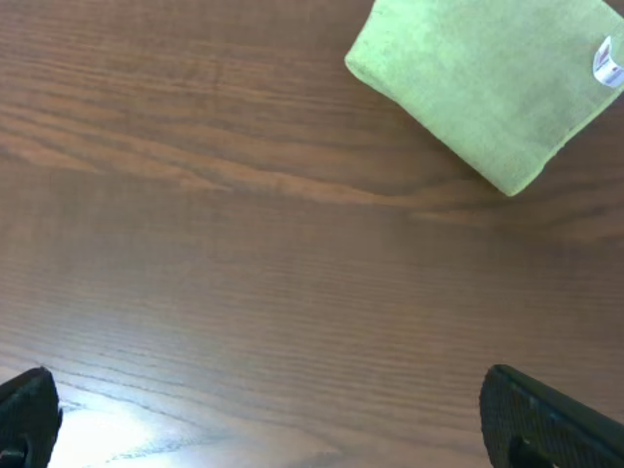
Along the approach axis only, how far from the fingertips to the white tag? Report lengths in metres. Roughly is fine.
0.29
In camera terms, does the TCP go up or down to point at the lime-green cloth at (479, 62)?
up
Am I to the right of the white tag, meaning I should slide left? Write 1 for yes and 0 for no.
0
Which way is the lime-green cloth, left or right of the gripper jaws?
right
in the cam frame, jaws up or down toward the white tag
up
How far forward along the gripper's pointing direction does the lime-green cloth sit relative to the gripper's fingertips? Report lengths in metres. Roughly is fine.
0.29
